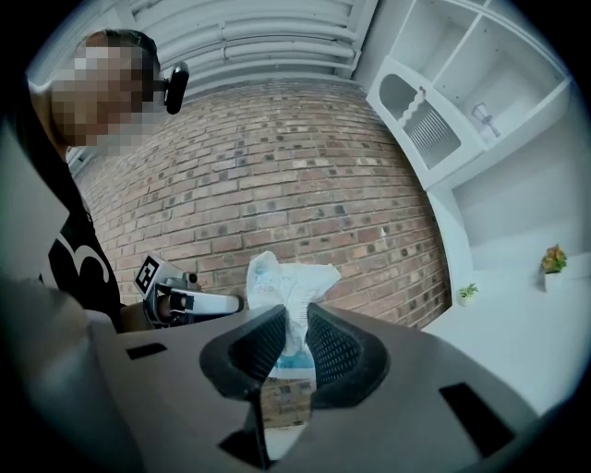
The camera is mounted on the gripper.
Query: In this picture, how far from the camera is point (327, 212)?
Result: 0.529 m
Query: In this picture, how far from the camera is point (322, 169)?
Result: 0.573 m
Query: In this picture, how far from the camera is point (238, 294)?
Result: 0.438 m
